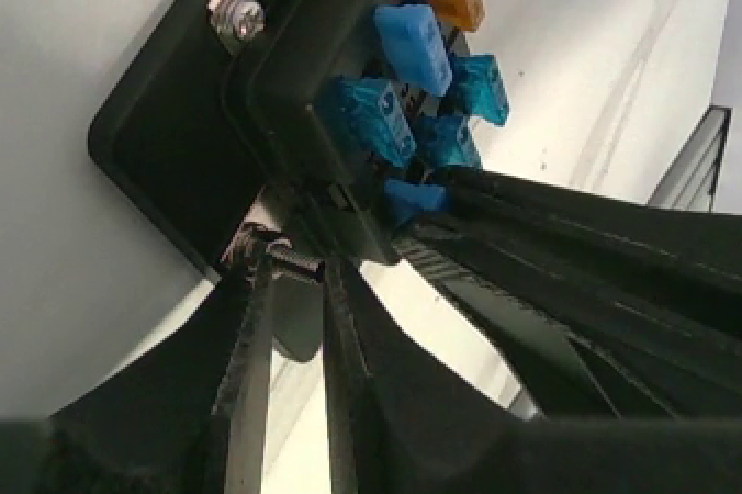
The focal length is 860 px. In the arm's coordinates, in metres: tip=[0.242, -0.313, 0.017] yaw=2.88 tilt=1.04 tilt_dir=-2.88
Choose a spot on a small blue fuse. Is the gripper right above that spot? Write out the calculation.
Small blue fuse: pixel (372, 108)
Where the gripper would land: (243, 258)
Gap right in the picture ≈ 0.008 m
Gap up in the picture ≈ 0.030 m
Picture right, in the arm's axes = (cos(yaw), sin(yaw)) = (cos(2.88), sin(2.88)) = (-0.966, 0.259)
Picture up, in the arm's axes = (-sin(yaw), cos(yaw)) = (-0.259, -0.966)
Move = gap right · picture right + gap up · picture up = 0.008 · (-0.966, 0.259) + 0.030 · (-0.259, -0.966) = (-0.015, -0.027) m
Goal = tip + move = (0.242, -0.313) + (-0.015, -0.027) = (0.227, -0.340) m
Distance to move = √((-0.015)² + (-0.027)²) = 0.031 m
Lined up (within 0.02 m)? 0.031 ≥ 0.02, so no
